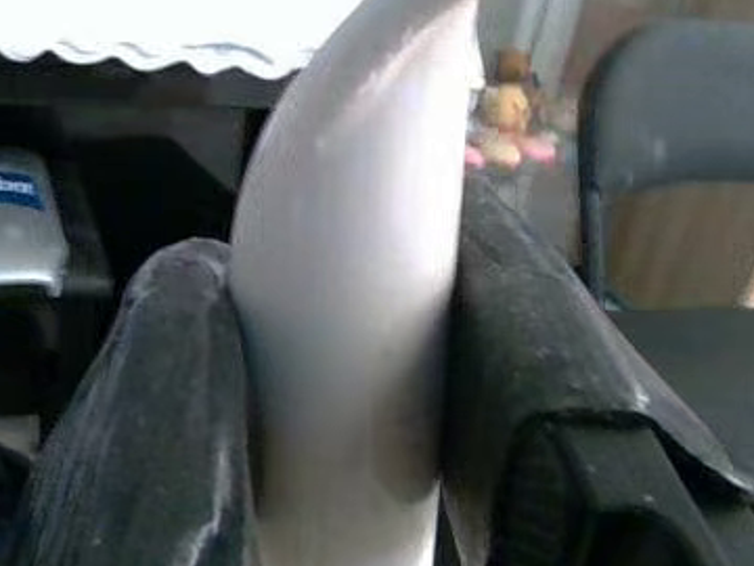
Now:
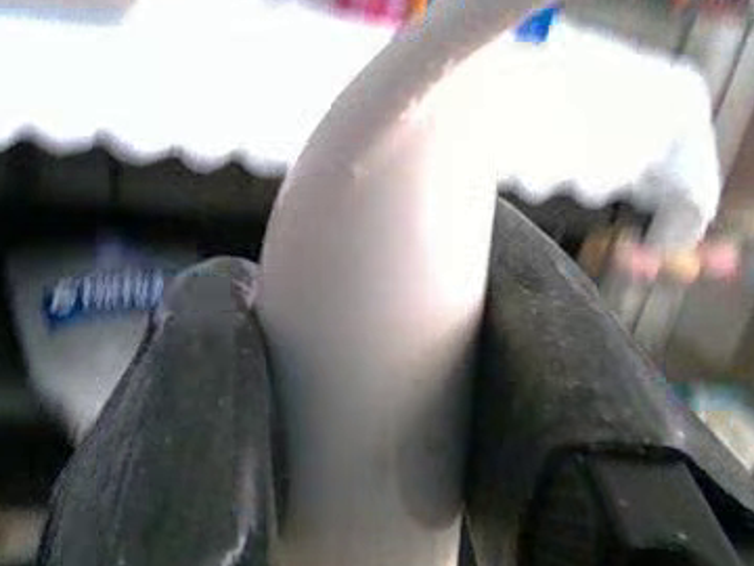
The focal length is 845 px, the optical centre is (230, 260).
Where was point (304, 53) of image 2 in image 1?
out of view
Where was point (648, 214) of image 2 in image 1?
hidden
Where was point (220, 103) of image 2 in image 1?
[30, 4]
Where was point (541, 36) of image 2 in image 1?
out of view
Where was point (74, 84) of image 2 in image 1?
out of view
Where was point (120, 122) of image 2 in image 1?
out of view
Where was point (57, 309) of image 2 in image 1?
out of view
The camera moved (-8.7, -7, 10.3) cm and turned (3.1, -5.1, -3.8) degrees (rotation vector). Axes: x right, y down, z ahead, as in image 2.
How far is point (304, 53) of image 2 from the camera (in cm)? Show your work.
Same point in image 1: out of view, so can't triangulate
Depth by eye ≈ 66.0 cm
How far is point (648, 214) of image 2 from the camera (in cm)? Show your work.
Same point in image 1: hidden, so can't triangulate
Depth by eye ≈ 77.8 cm
